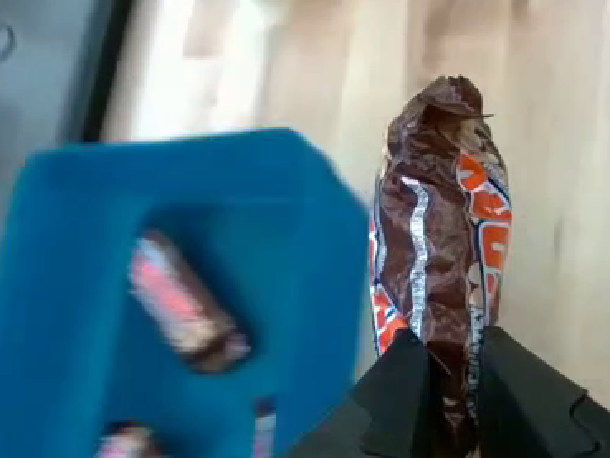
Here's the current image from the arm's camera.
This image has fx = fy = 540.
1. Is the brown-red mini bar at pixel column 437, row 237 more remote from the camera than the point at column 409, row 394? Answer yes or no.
yes
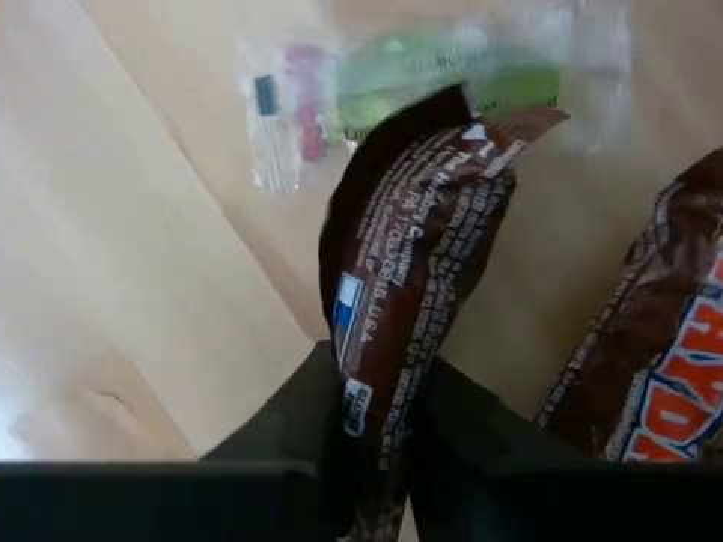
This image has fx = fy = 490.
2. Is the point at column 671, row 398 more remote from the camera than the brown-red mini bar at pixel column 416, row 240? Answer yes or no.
yes
